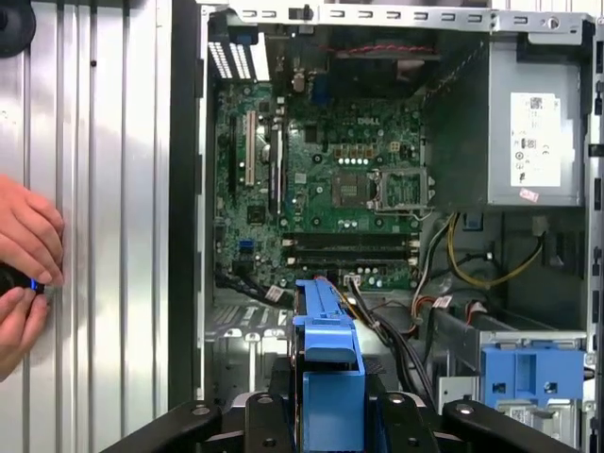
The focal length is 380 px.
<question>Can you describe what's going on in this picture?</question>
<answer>An open desktop computer case lies on its side with its green circuit board, cables and metal power supply exposed. A black gripper at the bottom is holding a blue plastic part over the case. At the left, a person's hands are holding a dark object above a ribbed metal surface.</answer>
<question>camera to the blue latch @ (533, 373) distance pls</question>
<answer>The camera sees the blue latch @ (533, 373) at a depth of 301 millimetres.</answer>
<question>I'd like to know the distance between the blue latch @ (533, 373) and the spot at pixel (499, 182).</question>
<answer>The blue latch @ (533, 373) and the spot at pixel (499, 182) are 158 millimetres apart.</answer>
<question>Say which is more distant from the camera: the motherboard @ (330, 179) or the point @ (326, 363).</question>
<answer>Of the pair the motherboard @ (330, 179) and the point @ (326, 363), the one farther out is the motherboard.</answer>
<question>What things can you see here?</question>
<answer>I can see an open computer case, a green motherboard, a power supply, cables, blue plastic parts, a black gripper and a person's hands.</answer>
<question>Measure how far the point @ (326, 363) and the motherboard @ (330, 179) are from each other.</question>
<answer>The Euclidean distance from the point @ (326, 363) to the motherboard @ (330, 179) measures 335 millimetres.</answer>
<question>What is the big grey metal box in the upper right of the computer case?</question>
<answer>It looks like the computer's power supply, with a white label on it.</answer>
